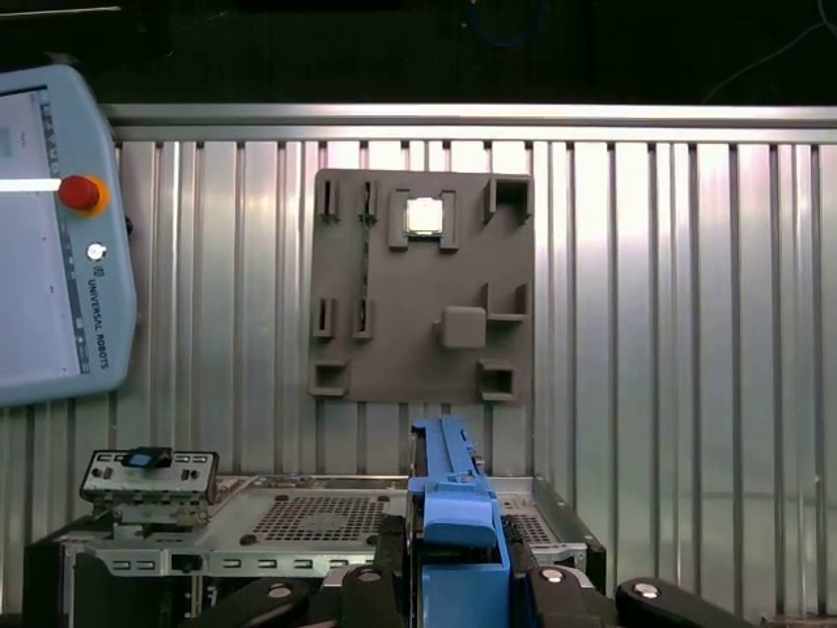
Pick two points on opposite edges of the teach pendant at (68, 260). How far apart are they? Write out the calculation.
Actual size ≈ 29.4 cm
Opposite edges: (68, 66), (68, 397)
Size in pixels = 397 - 66 = 331 px
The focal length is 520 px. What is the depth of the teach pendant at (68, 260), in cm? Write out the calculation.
Depth = focal length · actual size / size in pixels = 520 · 29.4 / 331 = 46.2 cm
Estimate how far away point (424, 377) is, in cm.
48.3
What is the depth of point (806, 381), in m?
0.492
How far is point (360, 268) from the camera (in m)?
0.483
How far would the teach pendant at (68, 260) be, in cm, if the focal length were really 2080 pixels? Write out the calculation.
Depth = focal length · actual size / size in pixels = 2080 · 29.4 / 331 = 184.7 cm
